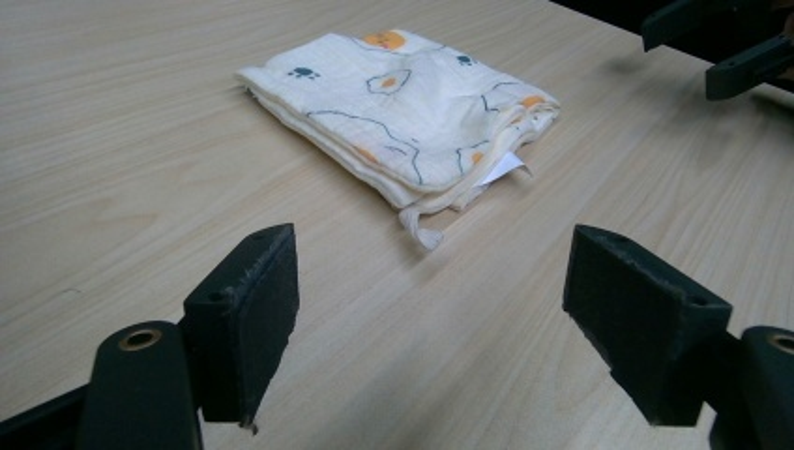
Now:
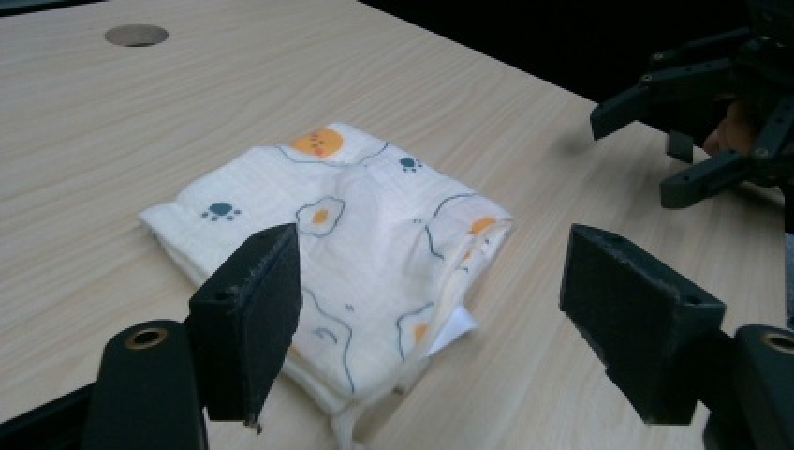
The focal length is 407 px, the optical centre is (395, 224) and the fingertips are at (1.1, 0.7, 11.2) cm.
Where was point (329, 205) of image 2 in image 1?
[396, 74]
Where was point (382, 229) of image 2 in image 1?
[443, 97]
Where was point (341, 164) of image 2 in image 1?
[405, 54]
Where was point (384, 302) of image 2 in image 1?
[445, 142]
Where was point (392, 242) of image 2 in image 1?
[451, 107]
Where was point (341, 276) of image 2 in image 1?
[407, 118]
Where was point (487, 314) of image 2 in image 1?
[536, 170]
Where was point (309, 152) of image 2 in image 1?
[377, 45]
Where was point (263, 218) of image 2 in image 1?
[339, 81]
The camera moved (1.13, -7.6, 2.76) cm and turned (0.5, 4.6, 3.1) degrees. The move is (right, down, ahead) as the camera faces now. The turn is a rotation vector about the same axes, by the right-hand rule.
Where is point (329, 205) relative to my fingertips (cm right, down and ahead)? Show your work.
Same point in image 1: (396, 74)
Lens distortion: small
With the camera's turn undone = (396, 74) rotated by (-0.5, -4.6, -3.1) degrees = (355, 79)
Parallax in y = 79 - 205 = -126 px
Pixels from centre = 79 - 224 = -145 px
Depth = (focal length * move down - pixels from centre * move ahead) / parallax = (407 * (-7.6) - (-145) * 2.76) / (-126) = (-3093.2 - (-400.2)) / (-126) = -2693 / (-126) = 21.4 cm
Right of the camera = (x - centre x) * depth / focal length = (329 - 395) * 21.4 / 407 = -3.5 cm
Down from the camera = (y - centre y) * depth / focal length = (205 - 224) * 21.4 / 407 = -1.0 cm
Offset = (right, down, depth) - fingertips = (-3.5, -1.0, 21.4) - (1.1, 0.7, 11.2) = (-4.6, -1.7, 10.2) cm
Would the fingertips close on that exact spot? no
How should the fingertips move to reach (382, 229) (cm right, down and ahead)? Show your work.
Same point in image 1: (443, 97)
Lens distortion: small
With the camera's turn undone = (443, 97) rotated by (-0.5, -4.6, -3.1) degrees = (403, 100)
Parallax in y = 100 - 229 = -129 px
Pixels from centre = 100 - 224 = -124 px
Depth = (focal length * move down - pixels from centre * move ahead) / parallax = (407 * (-7.6) - (-124) * 2.76) / (-129) = (-3093.2 - (-342.24)) / (-129) = -2750.96 / (-129) = 21.3 cm
Right of the camera = (x - centre x) * depth / focal length = (382 - 395) * 21.3 / 407 = -0.7 cm
Down from the camera = (y - centre y) * depth / focal length = (229 - 224) * 21.3 / 407 = 0.3 cm
Offset = (right, down, depth) - fingertips = (-0.7, 0.3, 21.3) - (1.1, 0.7, 11.2) = (-1.8, -0.4, 10.1) cm
Would the fingertips close on that exact spot? no
